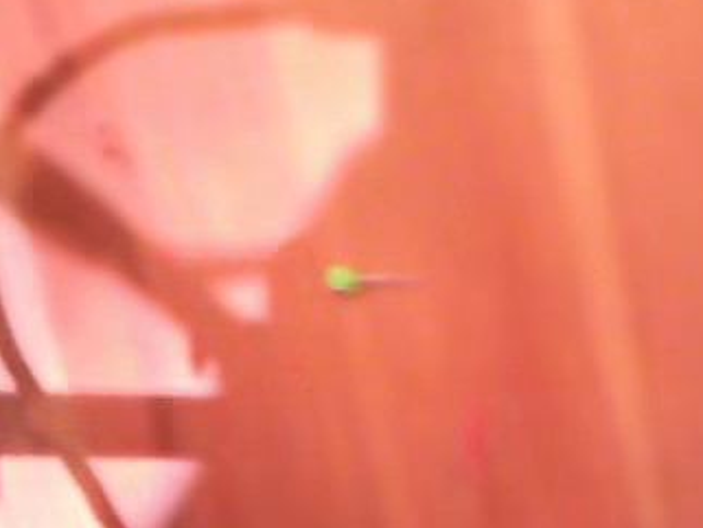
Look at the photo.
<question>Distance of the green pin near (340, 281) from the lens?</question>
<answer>Approx. 161 millimetres.</answer>
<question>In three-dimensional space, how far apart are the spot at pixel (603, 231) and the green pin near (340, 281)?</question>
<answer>Approx. 43 millimetres.</answer>
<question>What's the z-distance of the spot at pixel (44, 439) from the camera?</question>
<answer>Approx. 172 millimetres.</answer>
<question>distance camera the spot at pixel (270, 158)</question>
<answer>Approx. 163 millimetres.</answer>
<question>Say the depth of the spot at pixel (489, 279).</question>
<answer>Approx. 158 millimetres.</answer>
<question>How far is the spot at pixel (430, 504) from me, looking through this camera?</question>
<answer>Approx. 161 millimetres.</answer>
